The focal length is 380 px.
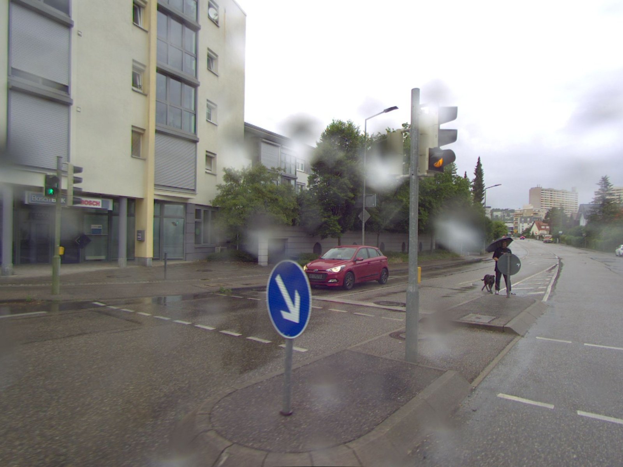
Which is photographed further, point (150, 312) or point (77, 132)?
point (150, 312)

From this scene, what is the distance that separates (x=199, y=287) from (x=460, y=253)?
34.8m

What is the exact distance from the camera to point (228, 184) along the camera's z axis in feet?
70.3

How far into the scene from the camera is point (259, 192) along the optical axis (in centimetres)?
2040

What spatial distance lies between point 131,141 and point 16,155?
187 inches

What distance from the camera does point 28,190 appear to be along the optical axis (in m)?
15.8

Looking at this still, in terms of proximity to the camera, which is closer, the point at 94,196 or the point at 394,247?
the point at 94,196

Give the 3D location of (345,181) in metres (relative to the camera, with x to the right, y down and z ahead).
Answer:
(1.88, -2.68, 20.63)

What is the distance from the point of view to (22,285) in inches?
436

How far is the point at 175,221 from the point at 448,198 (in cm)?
2723

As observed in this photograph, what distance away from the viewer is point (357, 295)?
11035mm

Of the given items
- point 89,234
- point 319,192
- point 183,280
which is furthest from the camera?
point 319,192

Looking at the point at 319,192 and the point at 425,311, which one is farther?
the point at 319,192

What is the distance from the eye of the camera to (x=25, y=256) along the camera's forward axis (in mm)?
16087

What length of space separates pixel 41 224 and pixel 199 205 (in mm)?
7033

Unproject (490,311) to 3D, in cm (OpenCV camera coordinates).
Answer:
(376, 157, 793)

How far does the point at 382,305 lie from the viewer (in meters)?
9.40

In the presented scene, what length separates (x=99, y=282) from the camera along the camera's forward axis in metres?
12.3

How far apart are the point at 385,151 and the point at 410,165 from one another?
0.36 meters

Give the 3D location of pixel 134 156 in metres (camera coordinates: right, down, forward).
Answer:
(-7.61, -3.19, 16.69)

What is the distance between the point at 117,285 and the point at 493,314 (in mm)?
10574

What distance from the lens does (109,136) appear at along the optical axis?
1576 cm

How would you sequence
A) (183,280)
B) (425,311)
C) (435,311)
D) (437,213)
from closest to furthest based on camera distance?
(435,311), (425,311), (183,280), (437,213)
